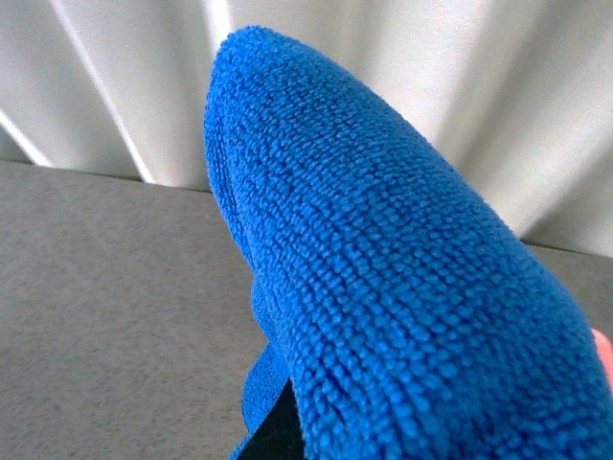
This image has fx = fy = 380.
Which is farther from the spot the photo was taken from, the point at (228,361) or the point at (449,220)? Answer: the point at (228,361)
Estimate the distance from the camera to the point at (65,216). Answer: roughly 51.1 cm
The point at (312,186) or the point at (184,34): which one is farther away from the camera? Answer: the point at (184,34)
